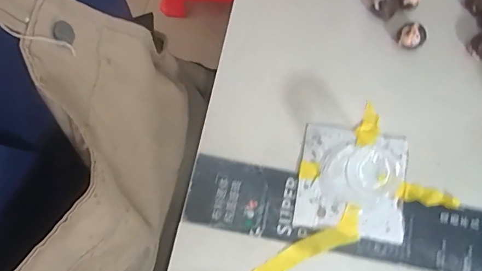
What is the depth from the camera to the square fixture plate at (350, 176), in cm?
32.9
